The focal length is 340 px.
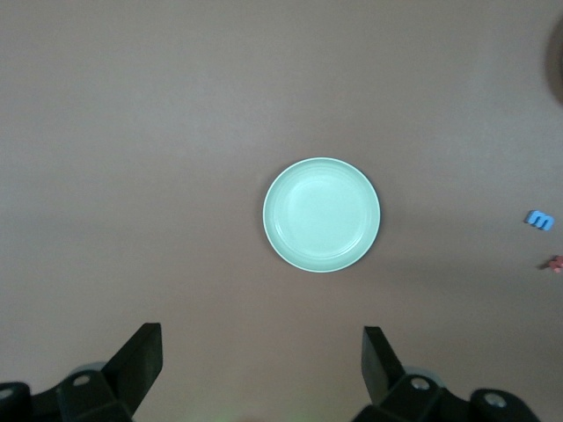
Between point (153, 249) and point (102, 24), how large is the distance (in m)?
0.410

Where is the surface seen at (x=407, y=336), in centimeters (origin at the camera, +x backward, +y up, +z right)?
(-62.9, -22.6, 22.9)

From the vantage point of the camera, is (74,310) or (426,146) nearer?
(426,146)

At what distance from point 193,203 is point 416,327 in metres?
0.469

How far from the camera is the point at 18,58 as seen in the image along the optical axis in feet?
2.019

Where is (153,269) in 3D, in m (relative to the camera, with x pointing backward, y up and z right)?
(-0.655, -0.105, -0.252)

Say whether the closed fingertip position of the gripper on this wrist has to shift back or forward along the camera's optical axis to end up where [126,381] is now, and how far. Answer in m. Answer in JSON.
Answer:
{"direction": "back", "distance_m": 0.047}

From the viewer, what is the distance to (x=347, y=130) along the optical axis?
0.584m

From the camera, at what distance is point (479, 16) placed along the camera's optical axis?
0.539m

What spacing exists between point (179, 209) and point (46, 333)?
39.9 cm

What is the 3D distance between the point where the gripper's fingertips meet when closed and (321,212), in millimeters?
452

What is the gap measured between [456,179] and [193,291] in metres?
0.518

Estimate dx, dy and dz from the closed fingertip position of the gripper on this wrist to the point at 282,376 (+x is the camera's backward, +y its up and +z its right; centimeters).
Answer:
(-50.1, -25.6, 0.8)

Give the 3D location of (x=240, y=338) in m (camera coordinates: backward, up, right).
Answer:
(-0.661, -0.241, -0.085)

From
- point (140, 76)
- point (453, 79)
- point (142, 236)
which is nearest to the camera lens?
point (453, 79)

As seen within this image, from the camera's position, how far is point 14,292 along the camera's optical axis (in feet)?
2.262

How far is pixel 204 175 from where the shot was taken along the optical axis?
61.8 centimetres

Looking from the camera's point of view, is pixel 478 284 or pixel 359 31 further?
pixel 478 284

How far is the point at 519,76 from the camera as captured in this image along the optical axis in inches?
21.54

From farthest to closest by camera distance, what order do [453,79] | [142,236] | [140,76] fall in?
[142,236]
[140,76]
[453,79]

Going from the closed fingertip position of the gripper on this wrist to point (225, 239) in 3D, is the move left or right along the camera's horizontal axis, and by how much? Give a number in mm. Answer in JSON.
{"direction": "left", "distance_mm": 98}

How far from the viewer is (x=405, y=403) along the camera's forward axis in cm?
9.5

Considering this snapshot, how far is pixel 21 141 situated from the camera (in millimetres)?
639

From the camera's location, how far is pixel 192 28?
581 millimetres

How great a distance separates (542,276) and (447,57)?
411 millimetres

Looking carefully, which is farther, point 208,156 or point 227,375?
point 227,375

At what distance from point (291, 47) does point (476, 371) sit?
67.2 centimetres
